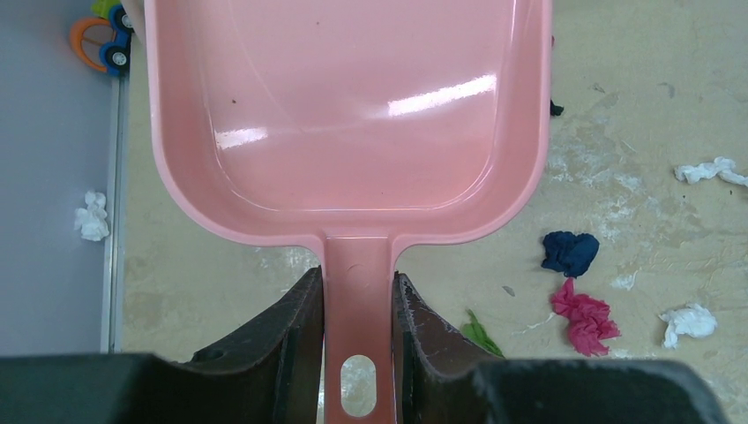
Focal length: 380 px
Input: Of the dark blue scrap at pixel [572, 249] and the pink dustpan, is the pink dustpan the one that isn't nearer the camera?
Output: no
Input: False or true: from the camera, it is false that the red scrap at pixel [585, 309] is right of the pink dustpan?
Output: false
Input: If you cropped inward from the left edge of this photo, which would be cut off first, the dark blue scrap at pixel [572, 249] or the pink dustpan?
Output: the pink dustpan
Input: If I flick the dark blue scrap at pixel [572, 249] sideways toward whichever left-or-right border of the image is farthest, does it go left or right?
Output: left
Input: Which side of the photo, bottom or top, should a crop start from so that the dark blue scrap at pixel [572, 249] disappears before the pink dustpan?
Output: bottom
